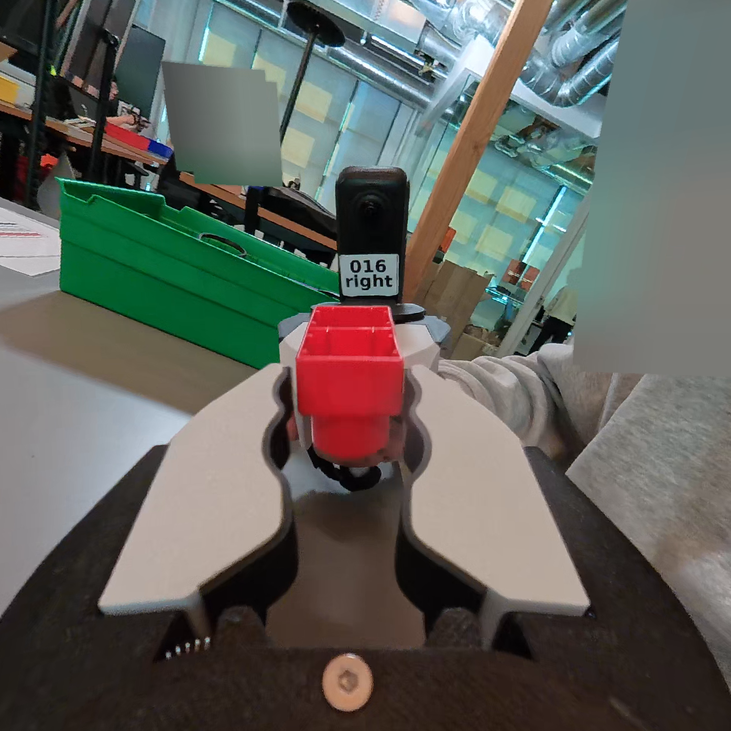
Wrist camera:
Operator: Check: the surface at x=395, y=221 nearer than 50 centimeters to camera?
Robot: Yes
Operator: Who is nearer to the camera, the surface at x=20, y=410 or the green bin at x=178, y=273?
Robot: The surface at x=20, y=410
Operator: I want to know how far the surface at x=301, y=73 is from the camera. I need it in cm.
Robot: 290.6 centimeters
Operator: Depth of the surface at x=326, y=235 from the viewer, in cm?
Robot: 177.3 centimeters
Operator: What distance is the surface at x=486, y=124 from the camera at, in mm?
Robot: 2700 millimeters
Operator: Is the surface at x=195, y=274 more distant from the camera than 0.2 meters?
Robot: Yes
